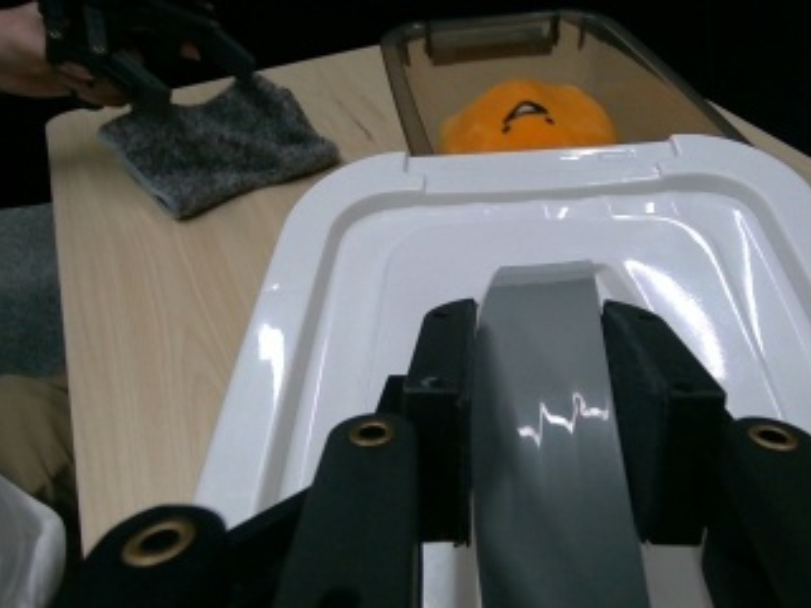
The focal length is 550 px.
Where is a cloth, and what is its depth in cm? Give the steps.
Location: (209, 150)
Edge pixels: (132, 173), (301, 112)
Size in pixels = √((301 - 132)² + (173 - 112)²) = 180 px
Physical size ≈ 14.3 cm
Depth = focal length · physical size / size in pixels = 550 · 14.3 / 180 = 43.7 cm
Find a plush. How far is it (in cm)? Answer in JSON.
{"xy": [530, 115], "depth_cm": 32.4}
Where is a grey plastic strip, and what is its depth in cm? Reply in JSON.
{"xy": [553, 515], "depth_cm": 7.1}
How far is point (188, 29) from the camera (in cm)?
41.9
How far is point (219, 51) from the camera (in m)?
0.435
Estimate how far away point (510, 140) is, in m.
0.318
